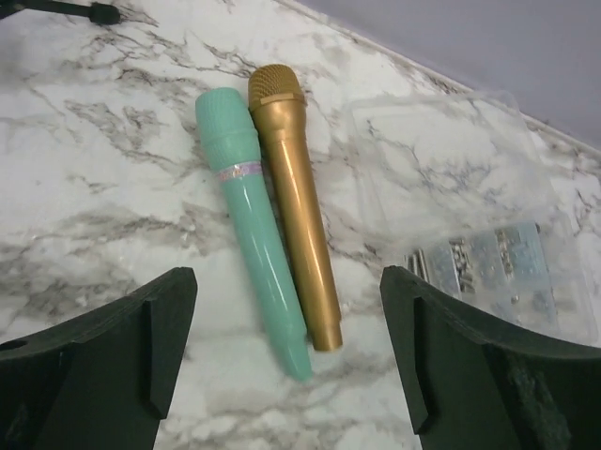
Straight-line range from the fingertips to the small tripod stand @ column 100, row 14: 27.7 cm.
The Euclidean distance from the gripper fingertips to the mint-green microphone @ column 226, row 128 is 16.4 cm.
